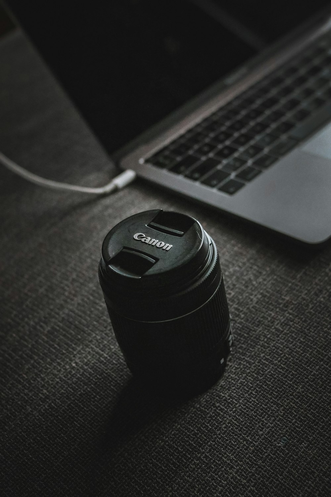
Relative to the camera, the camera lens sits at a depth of 424 millimetres.
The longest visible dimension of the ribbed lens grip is 63 millimetres.
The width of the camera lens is 68 millimetres.
